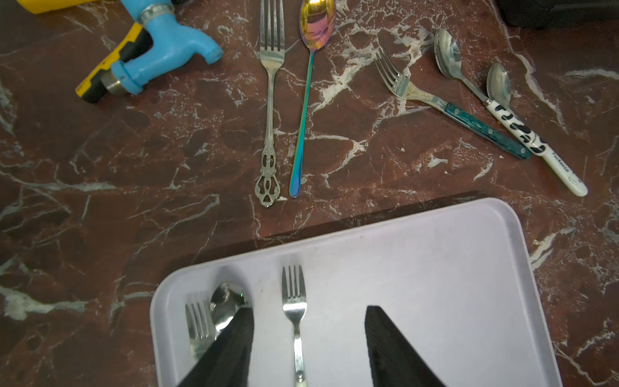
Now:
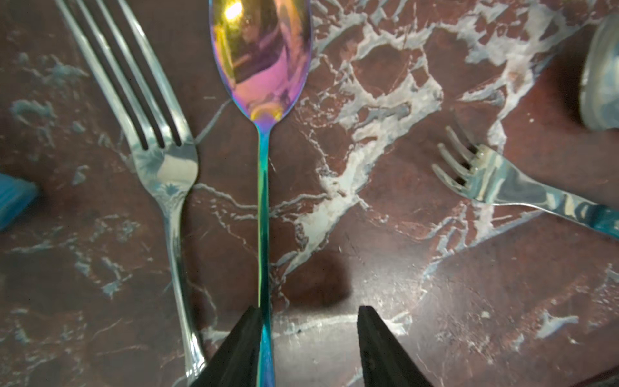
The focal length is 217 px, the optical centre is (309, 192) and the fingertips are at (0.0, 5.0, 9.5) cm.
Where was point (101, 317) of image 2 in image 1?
[230, 114]
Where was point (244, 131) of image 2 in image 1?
[303, 51]
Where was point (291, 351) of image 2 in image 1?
[312, 147]
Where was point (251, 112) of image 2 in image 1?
[308, 44]
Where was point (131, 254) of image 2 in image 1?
[249, 90]
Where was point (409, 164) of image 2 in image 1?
[370, 77]
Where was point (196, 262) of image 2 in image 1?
[275, 99]
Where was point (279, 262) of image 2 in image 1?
[311, 106]
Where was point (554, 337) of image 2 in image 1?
[436, 168]
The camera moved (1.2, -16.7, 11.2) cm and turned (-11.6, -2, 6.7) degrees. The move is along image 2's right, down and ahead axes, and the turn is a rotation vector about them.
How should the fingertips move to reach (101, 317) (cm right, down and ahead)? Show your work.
Match in image 1: (230, 114)
Lens distortion: small, but non-square pixels can throw off triangulation
Depth ~ 10.1 cm
Right of the camera ~ -9.7 cm
Down from the camera ~ 5.4 cm
From the fingertips = (right, down, depth) - fingertips = (-9.7, 5.4, 10.1) - (0.0, 5.0, 9.5) = (-9.7, 0.4, 0.6) cm
If I closed now, would that point be between the fingertips? no
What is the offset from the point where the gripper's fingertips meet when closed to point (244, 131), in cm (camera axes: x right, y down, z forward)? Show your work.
Match in image 1: (303, 51)
Lens distortion: small, but non-square pixels can throw off triangulation
Depth ~ 9.9 cm
Right of the camera ~ -2.9 cm
Down from the camera ~ -2.6 cm
From the fingertips = (right, down, depth) - fingertips = (-2.9, -2.6, 9.9) - (0.0, 5.0, 9.5) = (-2.9, -7.6, 0.4) cm
If I closed now, would that point be between the fingertips? no
